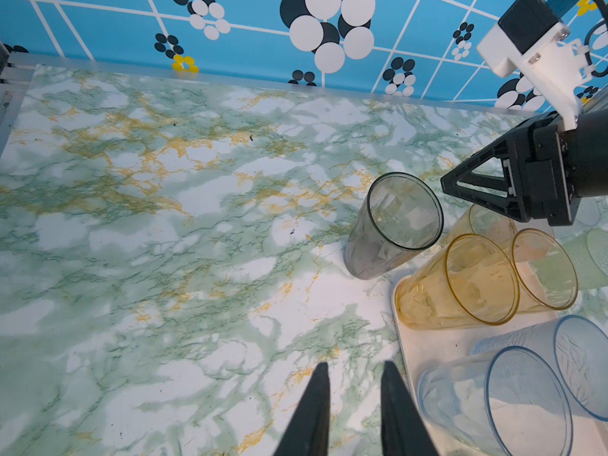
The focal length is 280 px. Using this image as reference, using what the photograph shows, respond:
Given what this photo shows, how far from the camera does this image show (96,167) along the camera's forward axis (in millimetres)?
401

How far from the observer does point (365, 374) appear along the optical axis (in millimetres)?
339

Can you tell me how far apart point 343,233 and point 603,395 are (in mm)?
321

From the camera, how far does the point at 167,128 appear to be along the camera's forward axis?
17.22 inches

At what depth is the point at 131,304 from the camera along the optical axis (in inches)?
13.55

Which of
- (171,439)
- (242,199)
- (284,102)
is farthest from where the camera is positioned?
(284,102)

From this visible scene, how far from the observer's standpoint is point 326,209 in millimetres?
420

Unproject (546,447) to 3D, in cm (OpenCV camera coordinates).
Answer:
(19.7, 16.8, 20.9)

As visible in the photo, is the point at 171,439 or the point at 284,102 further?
the point at 284,102

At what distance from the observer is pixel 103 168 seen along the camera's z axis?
402 mm

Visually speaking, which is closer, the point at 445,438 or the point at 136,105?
the point at 445,438

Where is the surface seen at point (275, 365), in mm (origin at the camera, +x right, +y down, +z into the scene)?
(-28, 142, 334)

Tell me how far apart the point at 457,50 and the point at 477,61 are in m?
0.060

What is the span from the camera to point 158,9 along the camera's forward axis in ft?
1.416

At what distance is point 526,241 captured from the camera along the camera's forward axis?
0.937ft

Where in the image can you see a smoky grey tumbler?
(392, 228)

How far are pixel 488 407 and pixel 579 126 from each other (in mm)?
203

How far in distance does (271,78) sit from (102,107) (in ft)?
0.836
